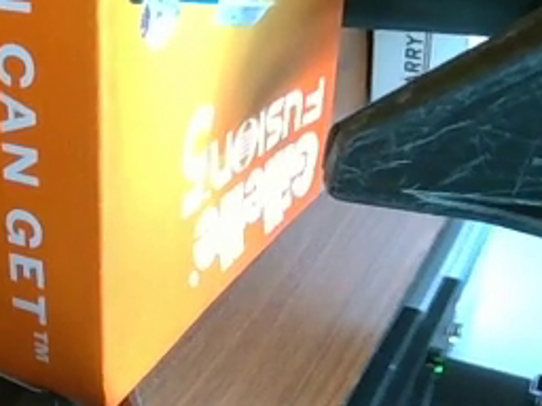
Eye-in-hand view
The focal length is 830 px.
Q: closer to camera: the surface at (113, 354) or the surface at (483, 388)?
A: surface at (113, 354)
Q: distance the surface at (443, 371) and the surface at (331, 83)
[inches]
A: 13.7
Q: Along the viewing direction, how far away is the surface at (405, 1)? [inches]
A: 7.9
